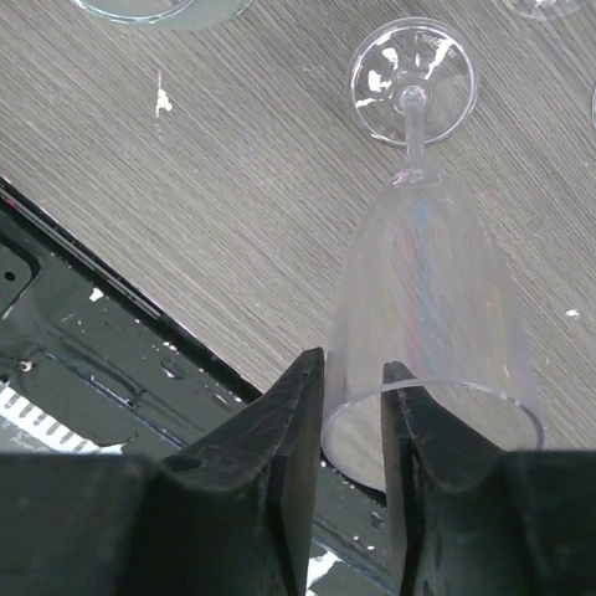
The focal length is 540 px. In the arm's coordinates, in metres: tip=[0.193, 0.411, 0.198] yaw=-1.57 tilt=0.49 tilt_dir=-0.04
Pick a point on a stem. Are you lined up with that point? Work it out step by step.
Stem: pixel (414, 96)
Where the gripper would land: (349, 211)
Gap right in the image ≈ 0.035 m
Gap up in the image ≈ 0.065 m
Image right, in the arm's axes = (cos(yaw), sin(yaw)) = (cos(-1.57), sin(-1.57)) = (0.001, -1.000)
Image up, in the arm's axes = (-sin(yaw), cos(yaw)) = (1.000, 0.001)
Move = gap right × image right + gap up × image up = 0.035 × (0.001, -1.000) + 0.065 × (1.000, 0.001) = (0.065, -0.035) m
New position = tip + move = (0.193, 0.411) + (0.065, -0.035) = (0.258, 0.376) m
Distance to move = √(0.065² + (-0.035)²) = 0.074 m
Lined up (within 0.02 m)? 0.074 ≥ 0.02, so no
